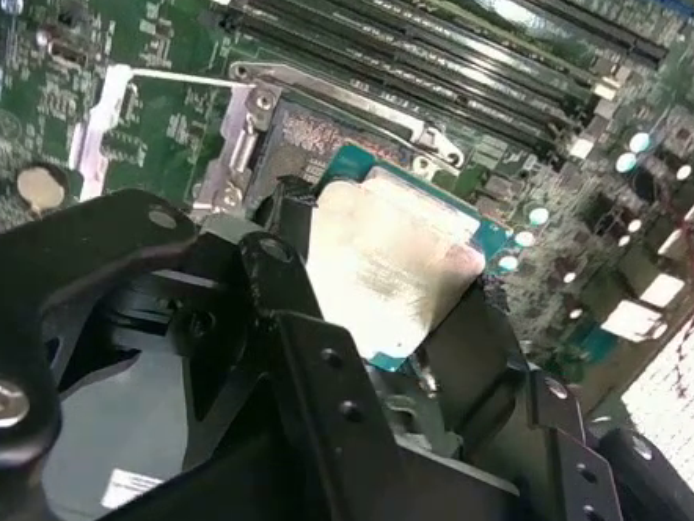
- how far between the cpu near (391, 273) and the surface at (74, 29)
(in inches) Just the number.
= 6.8
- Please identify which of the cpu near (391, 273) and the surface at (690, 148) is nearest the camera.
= cpu near (391, 273)
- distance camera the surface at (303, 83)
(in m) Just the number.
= 0.250
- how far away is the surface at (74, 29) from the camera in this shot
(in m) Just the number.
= 0.240
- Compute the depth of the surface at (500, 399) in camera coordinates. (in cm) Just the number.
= 12.1
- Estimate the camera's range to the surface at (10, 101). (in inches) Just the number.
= 10.1
